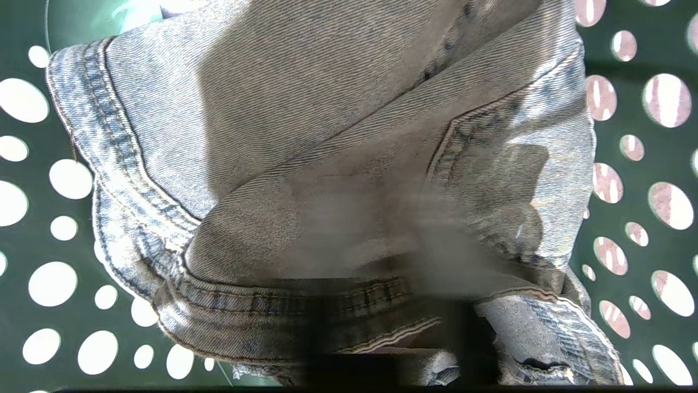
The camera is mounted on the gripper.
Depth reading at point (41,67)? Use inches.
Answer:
6.3 in
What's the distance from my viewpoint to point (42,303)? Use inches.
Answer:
5.8 in
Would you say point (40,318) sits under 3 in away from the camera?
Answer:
nope
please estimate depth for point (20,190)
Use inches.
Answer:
5.8 in
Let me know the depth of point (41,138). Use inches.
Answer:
6.2 in
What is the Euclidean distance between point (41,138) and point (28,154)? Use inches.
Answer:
0.4 in
